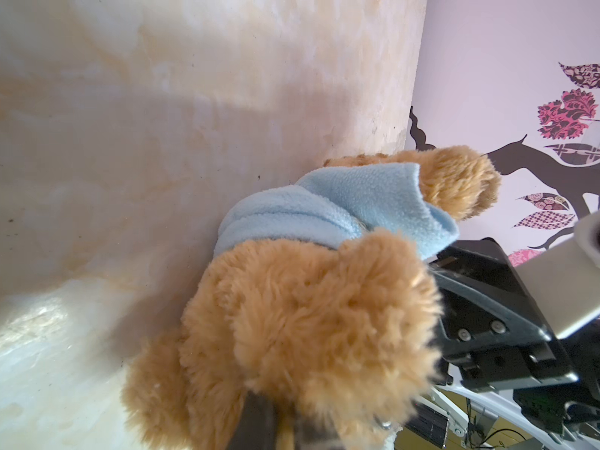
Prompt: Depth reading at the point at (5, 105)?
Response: 0.068 metres

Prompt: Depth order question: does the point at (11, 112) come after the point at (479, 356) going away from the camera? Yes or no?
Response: No

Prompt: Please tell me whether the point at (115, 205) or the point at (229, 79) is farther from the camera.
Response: The point at (229, 79)

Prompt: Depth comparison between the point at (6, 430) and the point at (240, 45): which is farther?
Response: The point at (240, 45)

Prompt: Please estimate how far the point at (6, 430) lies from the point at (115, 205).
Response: 0.083 metres

